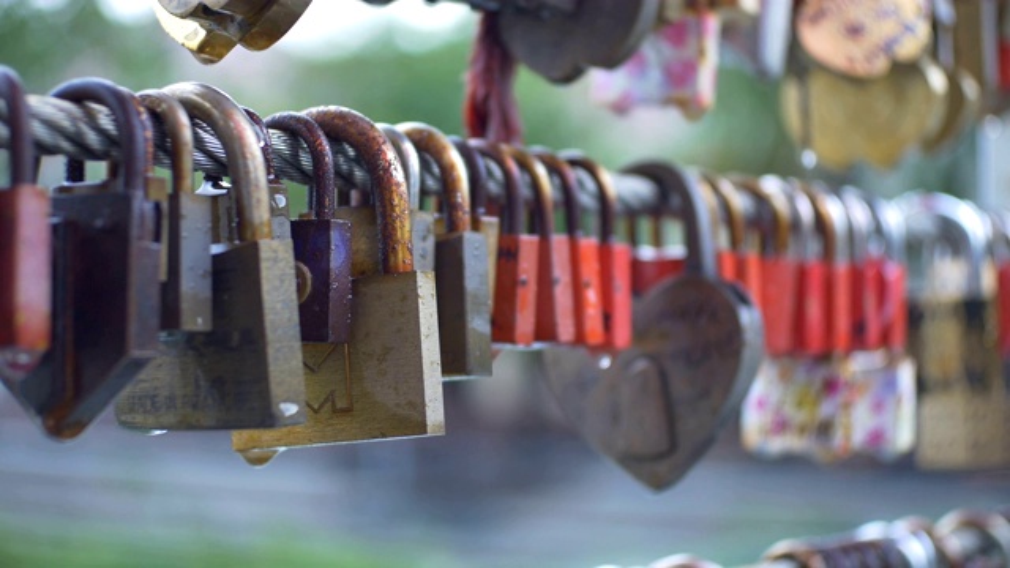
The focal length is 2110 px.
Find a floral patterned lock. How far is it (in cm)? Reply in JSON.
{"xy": [668, 68], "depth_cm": 68.5}
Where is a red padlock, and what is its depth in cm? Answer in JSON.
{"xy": [513, 259], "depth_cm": 55.3}
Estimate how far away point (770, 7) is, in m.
0.71
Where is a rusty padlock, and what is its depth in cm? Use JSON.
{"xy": [103, 278], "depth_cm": 42.0}
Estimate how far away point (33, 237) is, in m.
0.41
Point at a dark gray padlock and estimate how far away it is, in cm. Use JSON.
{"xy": [240, 311], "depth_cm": 43.4}
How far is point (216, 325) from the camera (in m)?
0.44
